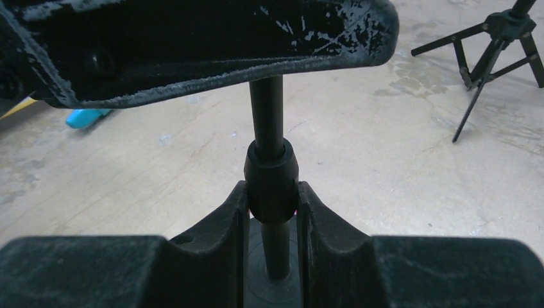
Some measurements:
What distance along the pointing axis separates the jaws from the small tripod stand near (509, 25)?
approx. 18.2 centimetres
Estimate the left/right move needed to align the gripper with the small tripod stand.
right: 22.3 centimetres
